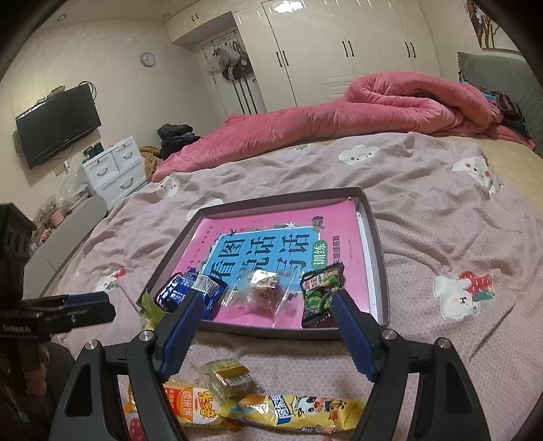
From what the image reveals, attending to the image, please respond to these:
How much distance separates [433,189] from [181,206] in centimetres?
53.2

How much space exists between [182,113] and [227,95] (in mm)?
983

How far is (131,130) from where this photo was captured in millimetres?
1588

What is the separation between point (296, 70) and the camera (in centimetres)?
189.4

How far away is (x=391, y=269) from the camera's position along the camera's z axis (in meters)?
0.212

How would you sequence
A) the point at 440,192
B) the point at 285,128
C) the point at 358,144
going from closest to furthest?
1. the point at 440,192
2. the point at 358,144
3. the point at 285,128

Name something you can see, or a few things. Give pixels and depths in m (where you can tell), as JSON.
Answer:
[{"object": "clear crinkly sweet bag", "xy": [265, 292]}, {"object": "green-and-black pea packet", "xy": [321, 295], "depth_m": 0.187}]

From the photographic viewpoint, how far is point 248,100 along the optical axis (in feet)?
9.252

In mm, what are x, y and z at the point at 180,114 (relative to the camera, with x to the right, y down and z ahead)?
(-1179, -1621, 2228)

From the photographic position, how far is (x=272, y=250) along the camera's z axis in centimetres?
29.2

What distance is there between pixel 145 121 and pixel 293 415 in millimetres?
2556

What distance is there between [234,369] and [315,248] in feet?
0.593

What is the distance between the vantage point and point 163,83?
1.860m

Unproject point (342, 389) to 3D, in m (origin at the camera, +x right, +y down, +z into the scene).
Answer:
(0.061, 0.127, 0.132)

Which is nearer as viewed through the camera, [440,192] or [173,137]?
[440,192]

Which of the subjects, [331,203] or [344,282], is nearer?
[344,282]

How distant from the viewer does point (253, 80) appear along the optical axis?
255.5 cm

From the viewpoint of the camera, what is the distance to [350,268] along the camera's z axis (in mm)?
228
